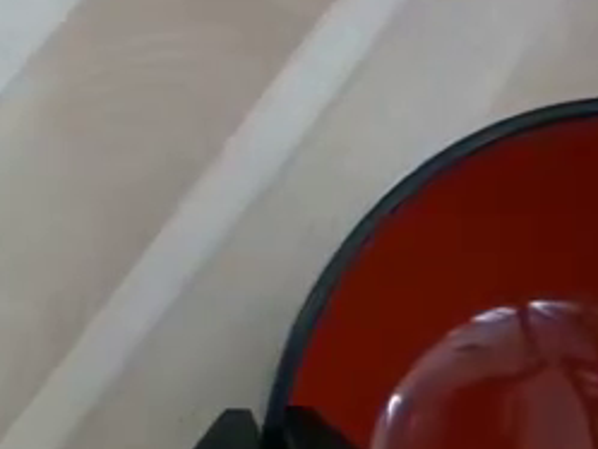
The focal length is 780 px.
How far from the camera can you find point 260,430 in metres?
0.098

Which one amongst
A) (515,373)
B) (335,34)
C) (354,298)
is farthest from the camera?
(335,34)

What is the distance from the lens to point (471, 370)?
144 millimetres

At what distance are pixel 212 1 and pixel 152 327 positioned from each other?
0.082 m

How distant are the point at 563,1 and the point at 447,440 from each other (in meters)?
0.131

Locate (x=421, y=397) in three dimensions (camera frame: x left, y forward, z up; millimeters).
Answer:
(-22, 142, -31)

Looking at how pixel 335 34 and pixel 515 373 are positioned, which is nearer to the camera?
pixel 515 373

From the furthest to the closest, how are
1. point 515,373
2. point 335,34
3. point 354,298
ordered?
point 335,34, point 515,373, point 354,298

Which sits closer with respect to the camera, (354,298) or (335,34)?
(354,298)

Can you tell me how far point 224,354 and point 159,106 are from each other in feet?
0.197

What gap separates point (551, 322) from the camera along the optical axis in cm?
14.7

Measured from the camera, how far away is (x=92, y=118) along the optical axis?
0.179 m

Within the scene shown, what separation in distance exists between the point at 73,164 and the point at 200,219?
32mm

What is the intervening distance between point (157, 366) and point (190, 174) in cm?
4.5

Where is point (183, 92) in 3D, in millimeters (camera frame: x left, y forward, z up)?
(28, 187, 31)

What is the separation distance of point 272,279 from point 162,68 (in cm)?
5.7

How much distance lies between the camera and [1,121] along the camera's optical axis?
0.570 feet

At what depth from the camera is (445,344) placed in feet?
0.472

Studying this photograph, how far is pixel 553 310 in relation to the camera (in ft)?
0.481

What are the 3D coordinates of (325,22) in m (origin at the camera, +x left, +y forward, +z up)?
(-0.006, 0.201, 0.049)

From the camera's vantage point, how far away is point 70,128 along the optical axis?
17.7 centimetres

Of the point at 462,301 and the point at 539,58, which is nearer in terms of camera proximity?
the point at 462,301

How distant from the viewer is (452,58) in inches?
8.15
